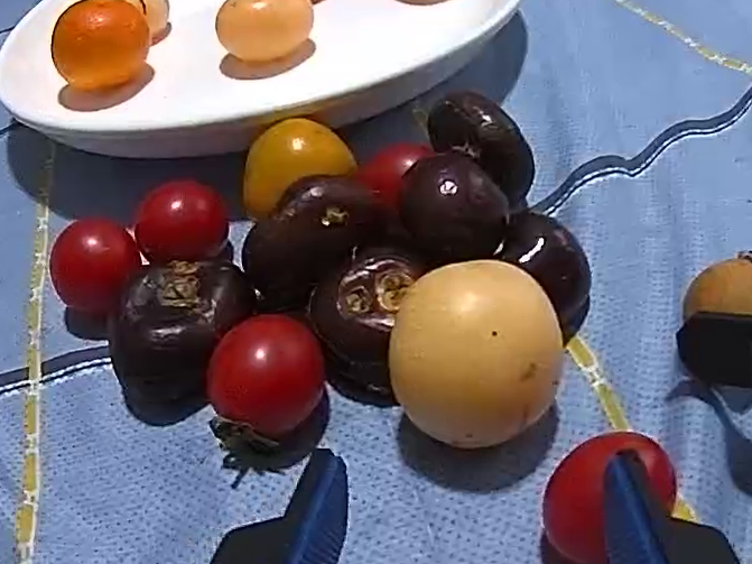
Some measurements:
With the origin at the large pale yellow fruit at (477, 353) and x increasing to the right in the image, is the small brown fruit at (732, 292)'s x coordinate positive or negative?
Positive.
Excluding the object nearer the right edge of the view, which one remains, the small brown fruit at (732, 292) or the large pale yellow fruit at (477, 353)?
The large pale yellow fruit.
